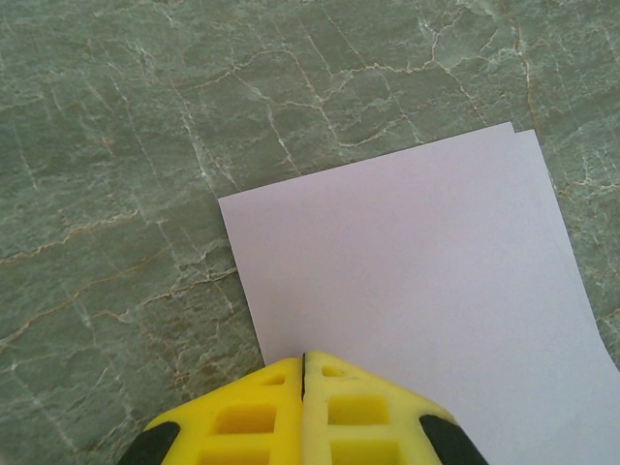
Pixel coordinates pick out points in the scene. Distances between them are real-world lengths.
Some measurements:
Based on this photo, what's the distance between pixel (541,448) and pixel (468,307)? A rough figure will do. 5 cm.
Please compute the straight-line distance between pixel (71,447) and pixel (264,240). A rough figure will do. 6 cm.
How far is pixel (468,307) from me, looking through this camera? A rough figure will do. 11 cm.
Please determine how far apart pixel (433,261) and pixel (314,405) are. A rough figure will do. 6 cm.
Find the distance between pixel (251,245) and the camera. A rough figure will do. 10 cm.
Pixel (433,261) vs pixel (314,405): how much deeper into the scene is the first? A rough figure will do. 4 cm.
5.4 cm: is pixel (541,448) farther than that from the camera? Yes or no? Yes.
